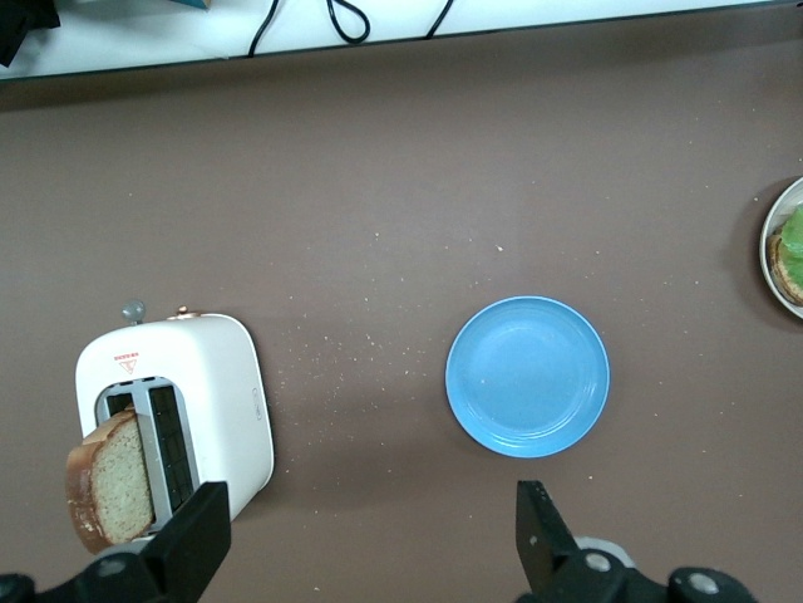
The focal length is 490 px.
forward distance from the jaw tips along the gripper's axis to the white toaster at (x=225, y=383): 0.334 meters
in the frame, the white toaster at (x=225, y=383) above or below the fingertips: Above
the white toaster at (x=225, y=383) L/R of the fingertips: Left
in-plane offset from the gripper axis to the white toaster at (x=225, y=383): 0.177 meters left, then 0.046 meters down
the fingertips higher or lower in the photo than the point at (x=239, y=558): Higher
